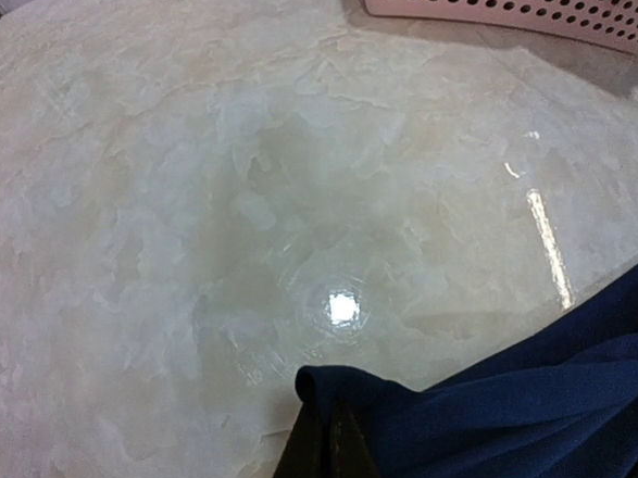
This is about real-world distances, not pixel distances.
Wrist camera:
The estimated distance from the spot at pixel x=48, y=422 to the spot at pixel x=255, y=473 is 117 mm.
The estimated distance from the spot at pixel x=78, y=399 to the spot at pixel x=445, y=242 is 203 mm.
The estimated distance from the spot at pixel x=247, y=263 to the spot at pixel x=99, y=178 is 110 mm.
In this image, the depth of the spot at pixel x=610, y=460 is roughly 124 mm.
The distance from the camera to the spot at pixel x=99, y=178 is 193 mm.
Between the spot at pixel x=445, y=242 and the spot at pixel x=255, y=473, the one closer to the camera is the spot at pixel x=255, y=473.
